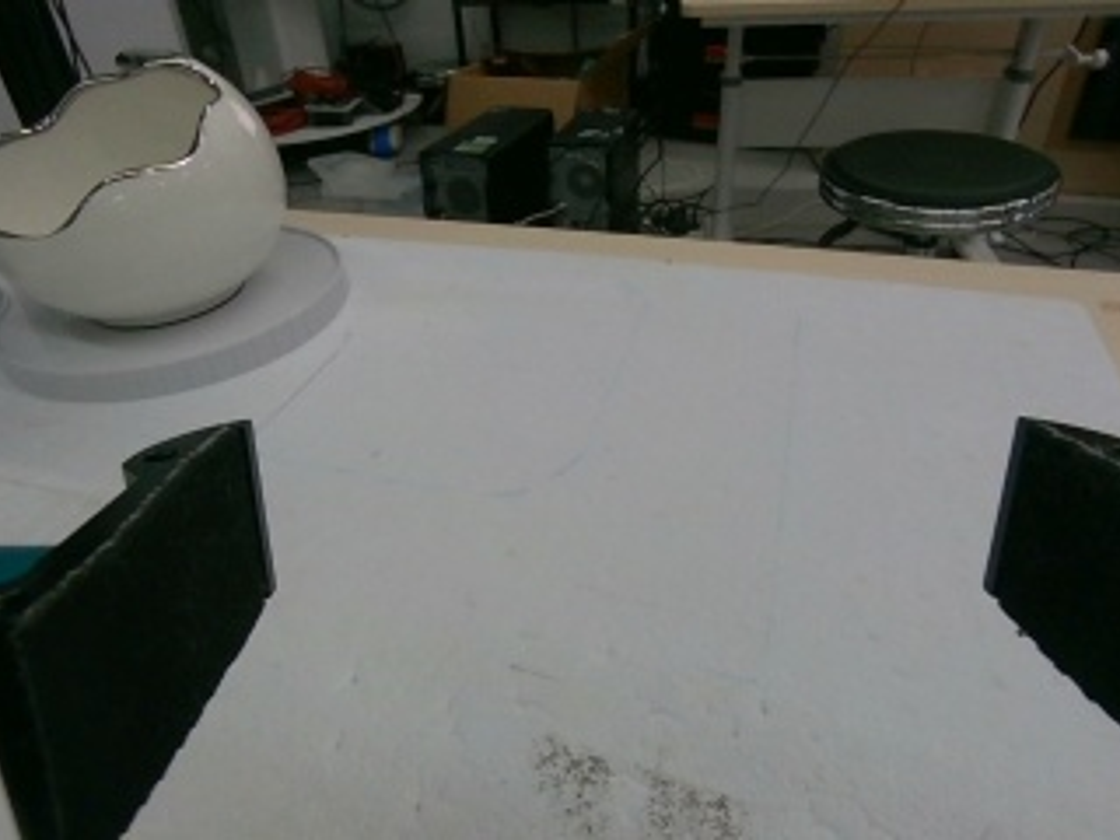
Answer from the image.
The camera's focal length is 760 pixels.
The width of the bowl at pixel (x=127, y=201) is 0.122 meters.
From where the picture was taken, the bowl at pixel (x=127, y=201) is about 0.294 meters away.
